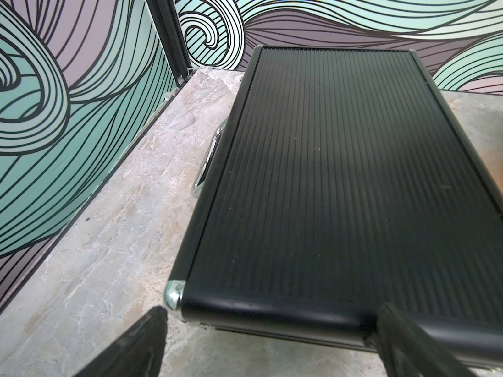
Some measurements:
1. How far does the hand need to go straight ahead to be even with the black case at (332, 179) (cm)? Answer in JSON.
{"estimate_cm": 7.4}
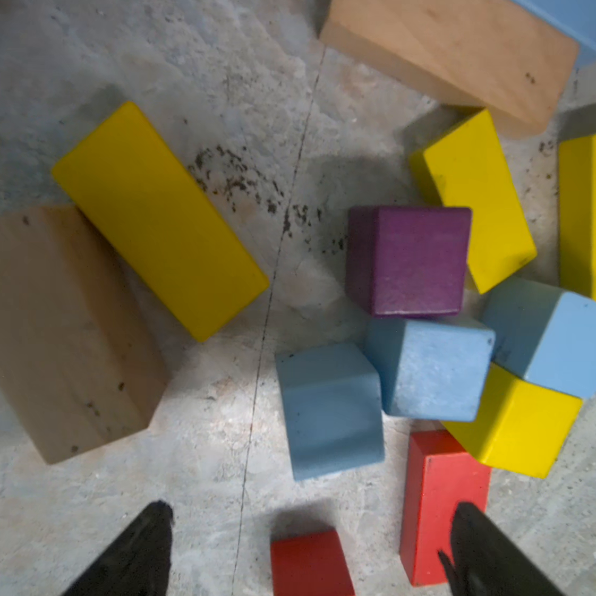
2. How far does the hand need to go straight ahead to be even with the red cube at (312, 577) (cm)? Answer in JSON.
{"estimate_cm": 1.6}
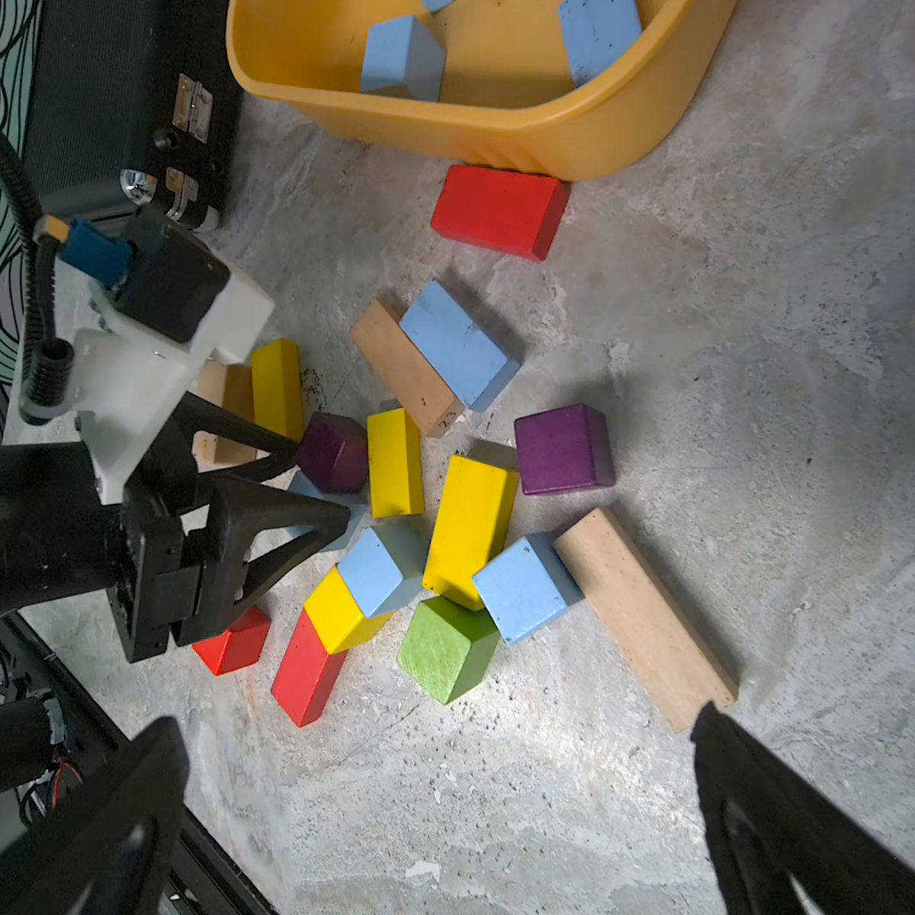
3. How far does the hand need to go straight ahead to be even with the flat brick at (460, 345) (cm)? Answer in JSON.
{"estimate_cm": 17.3}
